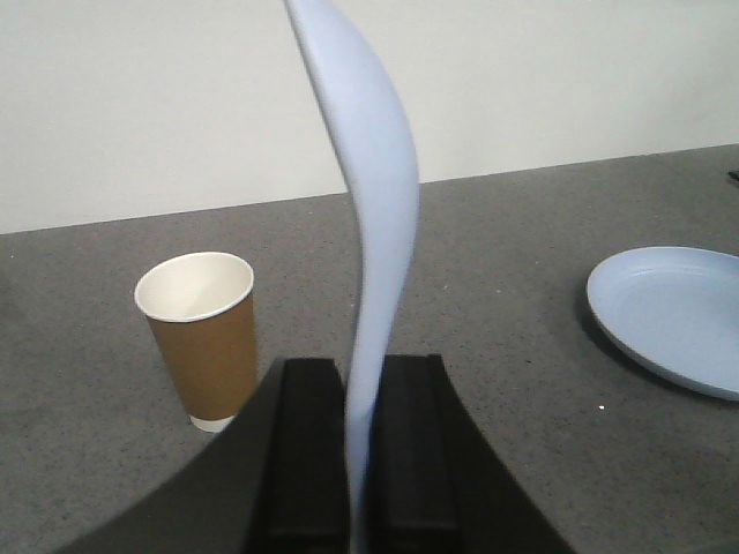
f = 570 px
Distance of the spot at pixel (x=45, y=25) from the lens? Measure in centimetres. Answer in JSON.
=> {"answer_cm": 66.6}
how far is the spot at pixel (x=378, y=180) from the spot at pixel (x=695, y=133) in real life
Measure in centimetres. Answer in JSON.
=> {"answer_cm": 100.7}
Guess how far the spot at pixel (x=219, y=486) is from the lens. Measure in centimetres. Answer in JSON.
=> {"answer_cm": 7.3}
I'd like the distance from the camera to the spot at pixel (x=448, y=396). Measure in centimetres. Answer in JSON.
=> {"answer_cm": 10.0}
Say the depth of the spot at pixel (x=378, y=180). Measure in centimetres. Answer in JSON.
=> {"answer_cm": 9.5}
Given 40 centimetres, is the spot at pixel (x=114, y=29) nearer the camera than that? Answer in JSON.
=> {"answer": false}
